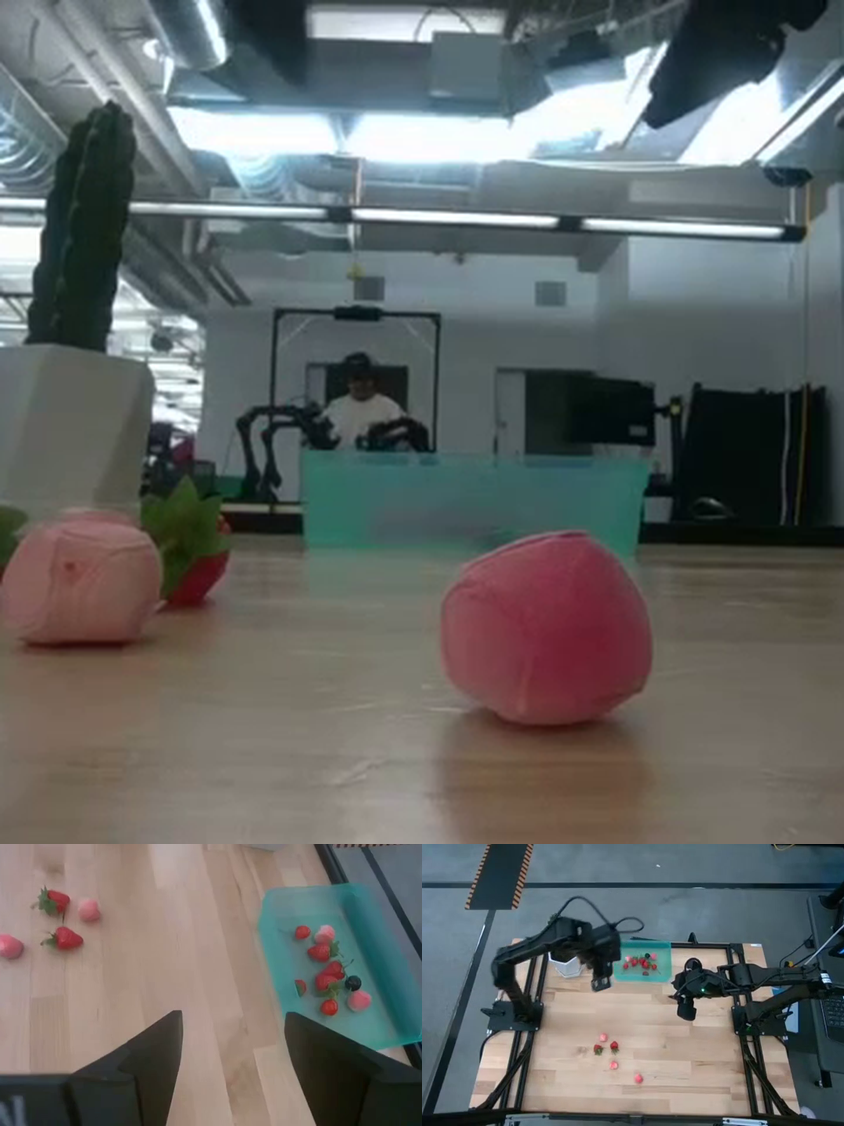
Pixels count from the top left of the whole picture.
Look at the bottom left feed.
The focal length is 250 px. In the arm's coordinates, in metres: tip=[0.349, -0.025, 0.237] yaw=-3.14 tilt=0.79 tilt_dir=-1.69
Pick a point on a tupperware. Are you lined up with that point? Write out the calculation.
Tupperware: pixel (347, 961)
Going straight down, the gripper lands at: (197, 1075)
Offset right in the picture ≈ 0.252 m
Offset up in the picture ≈ 0.187 m
Picture right, in the arm's axes = (cos(yaw), sin(yaw)) = (cos(-3.14), sin(-3.14)) = (-1.000, -0.002)
Picture up, in the arm's axes = (-sin(yaw), cos(yaw)) = (0.002, -1.000)
Move = offset right × picture right + offset up × picture up = 0.252 × (-1.000, -0.002) + 0.187 × (0.002, -1.000) = (-0.252, -0.188) m
Goal = tip + move = (0.349, -0.025) + (-0.252, -0.188) = (0.097, -0.213) m
Distance to move = √((-0.252)² + (-0.188)²) = 0.314 m
Lined up (within 0.02 m)? 0.314 ≥ 0.02, so no
